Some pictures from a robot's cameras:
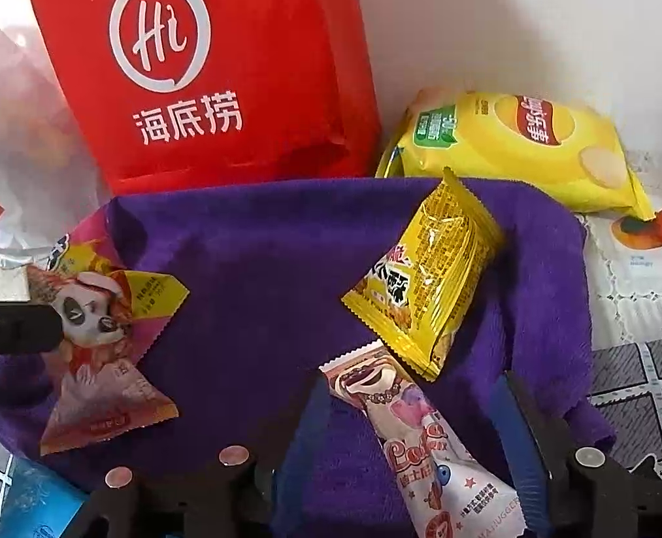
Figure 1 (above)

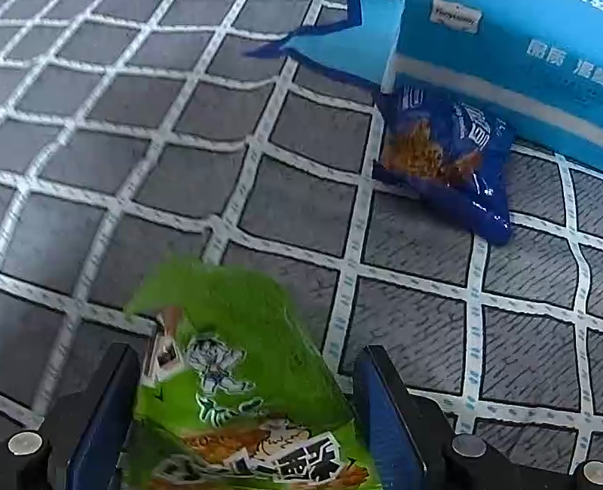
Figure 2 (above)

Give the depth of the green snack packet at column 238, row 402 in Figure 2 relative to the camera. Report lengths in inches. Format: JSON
{"answer_in": 3.9}
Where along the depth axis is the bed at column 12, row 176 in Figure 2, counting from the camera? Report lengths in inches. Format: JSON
{"answer_in": 6.2}
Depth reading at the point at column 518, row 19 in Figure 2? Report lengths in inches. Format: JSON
{"answer_in": 5.6}
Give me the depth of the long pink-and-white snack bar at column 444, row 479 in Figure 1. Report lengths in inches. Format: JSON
{"answer_in": 4.1}
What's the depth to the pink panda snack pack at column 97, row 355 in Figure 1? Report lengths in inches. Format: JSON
{"answer_in": 6.4}
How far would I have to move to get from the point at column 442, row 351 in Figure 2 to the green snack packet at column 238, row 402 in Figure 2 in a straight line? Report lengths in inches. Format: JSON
{"answer_in": 2.5}
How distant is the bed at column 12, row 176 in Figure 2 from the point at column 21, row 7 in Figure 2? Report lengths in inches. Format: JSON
{"answer_in": 6.5}
